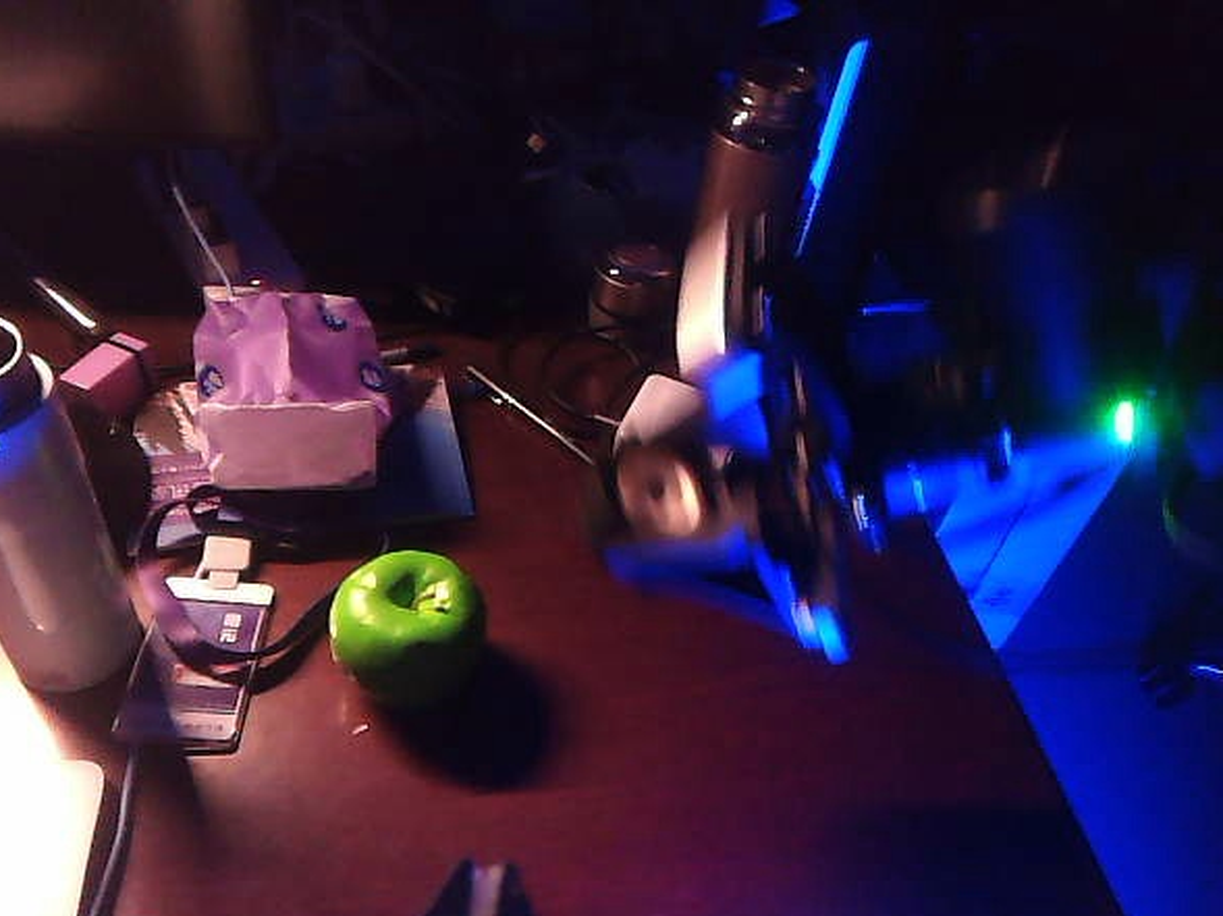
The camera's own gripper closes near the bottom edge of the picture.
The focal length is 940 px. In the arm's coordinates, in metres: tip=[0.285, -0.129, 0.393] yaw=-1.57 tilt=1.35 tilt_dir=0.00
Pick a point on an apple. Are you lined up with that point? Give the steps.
Apple: at (405, 620)
Where the gripper would land if it went straight down: below the picture
Gap right in the picture ~ -0.069 m
Gap up in the picture ~ 0.265 m
Picture right, in the arm's axes = (cos(yaw), sin(yaw)) = (cos(-1.57), sin(-1.57)) = (0.001, -1.000)
Picture up, in the arm's axes = (-sin(yaw), cos(yaw)) = (1.000, 0.001)
Move = gap right * picture right + gap up * picture up = -0.069 * (0.001, -1.000) + 0.265 * (1.000, 0.001) = (0.265, 0.069) m
New position = tip + move = (0.285, -0.129) + (0.265, 0.069) = (0.550, -0.060) m
Length of the move = sqrt(0.265**2 + 0.069**2) = 0.274 m
Lined up (within 0.02 m)? 0.274 >= 0.02, so no
